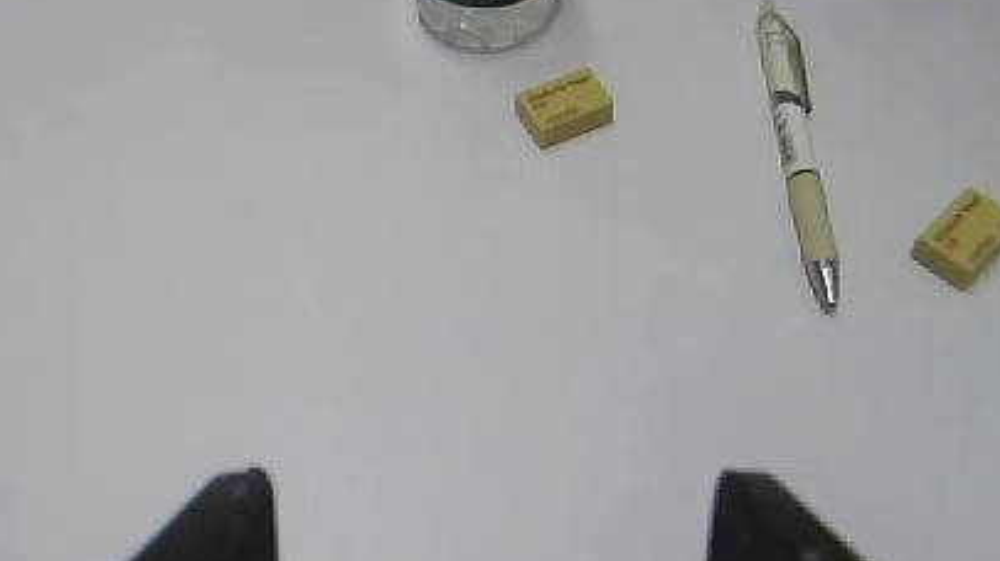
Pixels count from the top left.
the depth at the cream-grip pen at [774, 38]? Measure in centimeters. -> 47.4 cm
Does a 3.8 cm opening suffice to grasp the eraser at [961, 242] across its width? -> Yes
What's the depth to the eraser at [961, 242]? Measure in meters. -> 0.408 m
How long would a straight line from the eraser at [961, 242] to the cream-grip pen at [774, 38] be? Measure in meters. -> 0.112 m
